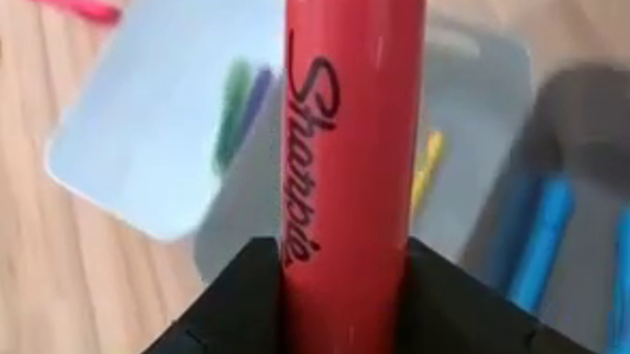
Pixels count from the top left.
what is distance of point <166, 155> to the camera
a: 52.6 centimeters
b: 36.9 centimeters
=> a: 52.6 centimeters
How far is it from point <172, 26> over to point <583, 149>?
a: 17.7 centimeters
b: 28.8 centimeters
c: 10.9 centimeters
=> b: 28.8 centimeters
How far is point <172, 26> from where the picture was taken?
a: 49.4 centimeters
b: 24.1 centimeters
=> a: 49.4 centimeters
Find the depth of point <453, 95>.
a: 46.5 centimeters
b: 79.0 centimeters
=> a: 46.5 centimeters
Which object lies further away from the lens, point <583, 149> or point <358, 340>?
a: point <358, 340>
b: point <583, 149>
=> b: point <583, 149>
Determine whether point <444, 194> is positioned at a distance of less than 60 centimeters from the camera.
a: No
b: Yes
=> b: Yes
